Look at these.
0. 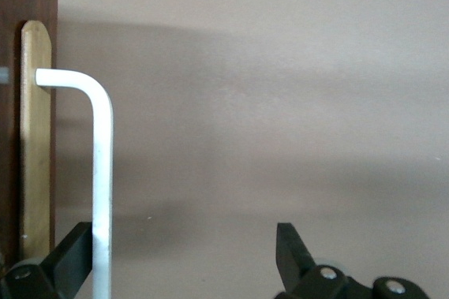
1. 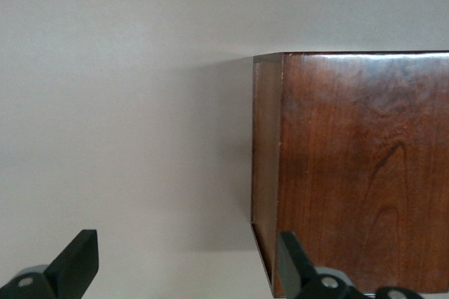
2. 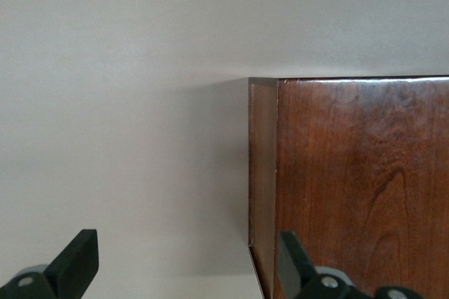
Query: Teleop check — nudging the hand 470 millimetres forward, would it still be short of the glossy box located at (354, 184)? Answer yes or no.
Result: no
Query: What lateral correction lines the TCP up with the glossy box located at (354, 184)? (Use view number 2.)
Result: right 198 millimetres
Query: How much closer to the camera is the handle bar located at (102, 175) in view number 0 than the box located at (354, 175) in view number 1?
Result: 270 millimetres
